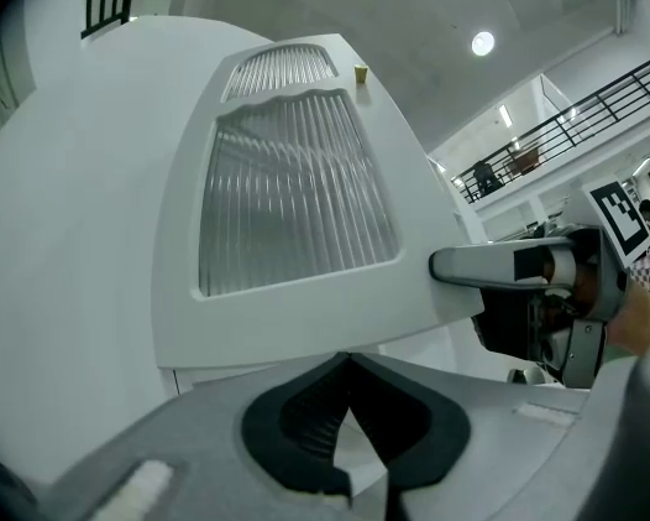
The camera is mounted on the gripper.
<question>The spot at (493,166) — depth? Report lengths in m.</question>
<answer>3.021 m.</answer>
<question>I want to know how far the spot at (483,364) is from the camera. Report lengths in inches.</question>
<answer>25.5 in.</answer>
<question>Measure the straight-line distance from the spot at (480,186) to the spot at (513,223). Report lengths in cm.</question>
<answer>118.6 cm.</answer>
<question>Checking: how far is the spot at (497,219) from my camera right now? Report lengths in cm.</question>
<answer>261.1 cm.</answer>
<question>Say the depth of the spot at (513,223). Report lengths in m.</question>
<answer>2.404 m.</answer>
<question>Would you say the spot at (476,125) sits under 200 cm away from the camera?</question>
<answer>Nope.</answer>
